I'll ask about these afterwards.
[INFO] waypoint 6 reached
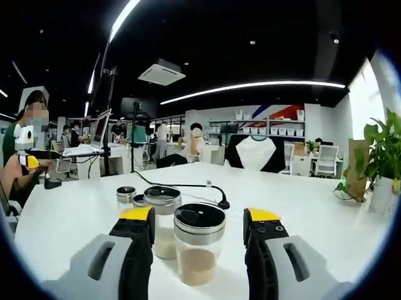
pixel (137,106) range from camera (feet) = 6
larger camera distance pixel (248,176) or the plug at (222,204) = pixel (248,176)
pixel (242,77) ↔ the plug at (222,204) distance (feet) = 13
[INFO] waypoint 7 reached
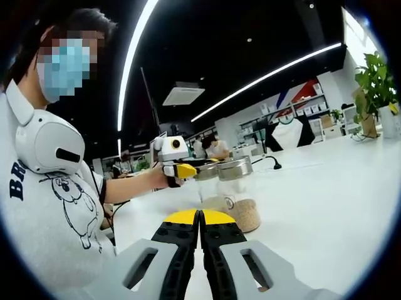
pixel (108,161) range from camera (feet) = 15
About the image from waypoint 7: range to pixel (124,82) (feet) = 7
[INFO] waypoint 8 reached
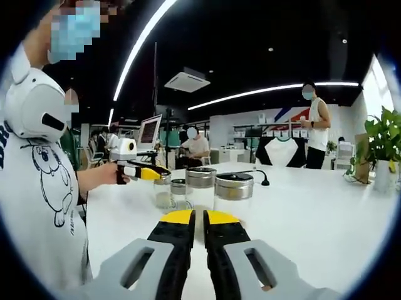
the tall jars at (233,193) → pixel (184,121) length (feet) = 8
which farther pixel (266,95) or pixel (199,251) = pixel (266,95)
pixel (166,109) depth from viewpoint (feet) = 7
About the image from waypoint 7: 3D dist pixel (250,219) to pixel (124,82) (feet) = 9
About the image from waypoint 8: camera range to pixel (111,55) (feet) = 6
